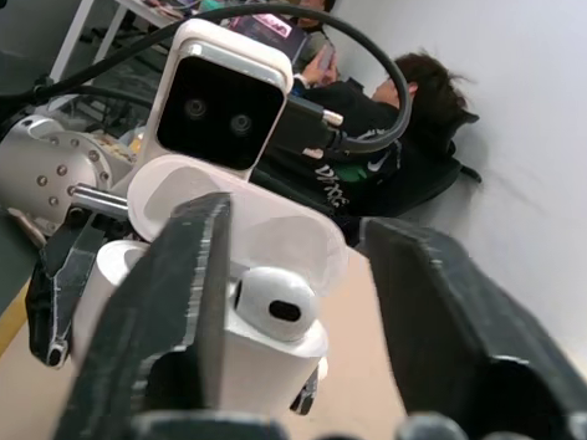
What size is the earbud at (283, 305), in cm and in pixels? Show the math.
True size: about 1.7 cm
Edges: (242, 278), (311, 323)
Size in the image = sqrt((311 - 242)^2 + (323 - 278)^2) = 82 px
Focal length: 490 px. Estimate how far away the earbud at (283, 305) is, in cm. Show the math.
Distance from the camera = focal length * true size / size in the image = 490 * 1.7 / 82 = 10.2 cm
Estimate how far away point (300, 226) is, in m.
0.12
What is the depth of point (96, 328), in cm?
7.1
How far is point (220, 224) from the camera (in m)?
0.10
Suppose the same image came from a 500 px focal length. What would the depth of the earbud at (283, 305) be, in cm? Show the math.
Distance from the camera = focal length * true size / size in the image = 500 * 1.7 / 82 = 10.4 cm
